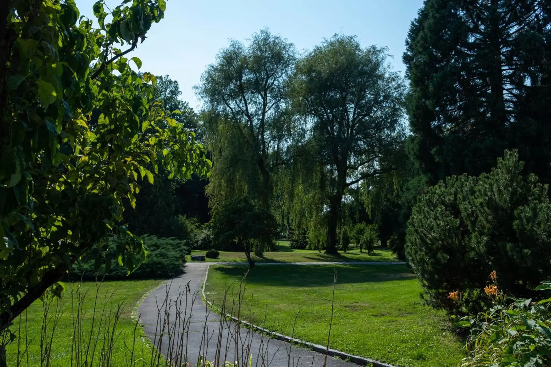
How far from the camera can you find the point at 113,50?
359cm

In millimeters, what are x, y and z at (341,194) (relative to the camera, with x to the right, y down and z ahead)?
(4092, 700, 29375)

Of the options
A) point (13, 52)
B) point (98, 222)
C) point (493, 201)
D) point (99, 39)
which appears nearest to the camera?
point (13, 52)

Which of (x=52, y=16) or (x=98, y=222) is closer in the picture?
(x=52, y=16)

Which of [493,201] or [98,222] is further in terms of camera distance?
[493,201]

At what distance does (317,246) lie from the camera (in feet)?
124

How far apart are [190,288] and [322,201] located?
14.4m

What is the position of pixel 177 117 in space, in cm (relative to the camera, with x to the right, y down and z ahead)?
(-1085, -733, 5278)

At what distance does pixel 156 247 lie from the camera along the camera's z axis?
23.7m

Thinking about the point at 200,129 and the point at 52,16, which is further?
the point at 200,129

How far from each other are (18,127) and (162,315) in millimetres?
9356

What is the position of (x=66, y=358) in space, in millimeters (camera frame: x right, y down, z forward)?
(-3155, 2653, 7195)

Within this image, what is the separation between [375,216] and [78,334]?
27899 mm

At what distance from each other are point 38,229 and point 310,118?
87.3 ft

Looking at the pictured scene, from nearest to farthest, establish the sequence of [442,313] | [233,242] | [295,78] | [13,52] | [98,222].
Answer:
[13,52] → [98,222] → [442,313] → [233,242] → [295,78]

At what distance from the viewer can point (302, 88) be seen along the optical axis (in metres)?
28.7

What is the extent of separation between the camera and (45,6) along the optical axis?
7.79ft

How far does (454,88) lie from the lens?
16.8 meters

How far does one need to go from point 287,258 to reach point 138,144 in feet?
92.2

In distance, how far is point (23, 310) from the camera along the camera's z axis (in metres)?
3.13

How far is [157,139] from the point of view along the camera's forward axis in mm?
3980

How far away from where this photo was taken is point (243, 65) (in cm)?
2933

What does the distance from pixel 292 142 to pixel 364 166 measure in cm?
478
